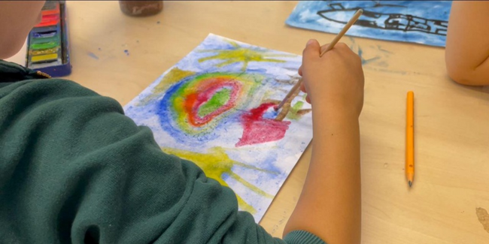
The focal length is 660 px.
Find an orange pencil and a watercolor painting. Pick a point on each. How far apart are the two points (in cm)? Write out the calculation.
Orange pencil: pixel (410, 139), depth ~ 89.0 cm
Watercolor painting: pixel (231, 116), depth ~ 96.2 cm
Offset across the image ~ 24.7 cm
Depth offset = 96.2 - 89.0 = 7.2 cm
Straight-line distance = sqrt(offset across the image**2 + depth offset**2) = sqrt(24.7**2 + 7.2**2) = 25.7 cm
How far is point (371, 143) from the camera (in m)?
0.903
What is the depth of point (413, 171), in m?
0.849
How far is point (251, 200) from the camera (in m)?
0.836
